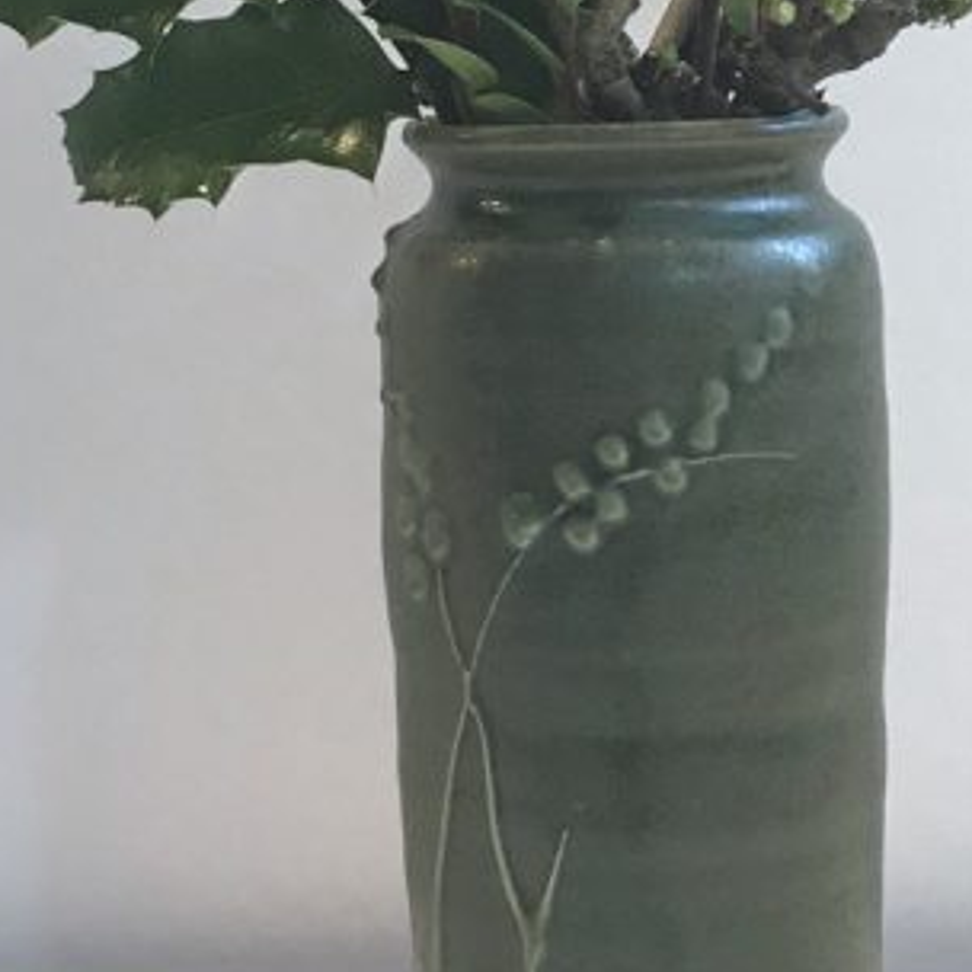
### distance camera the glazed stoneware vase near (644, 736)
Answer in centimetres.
74 cm

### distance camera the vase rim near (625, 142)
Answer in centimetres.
74 cm

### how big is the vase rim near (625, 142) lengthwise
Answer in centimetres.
8 cm

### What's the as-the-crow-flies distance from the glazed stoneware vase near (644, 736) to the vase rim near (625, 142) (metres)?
0.11 m

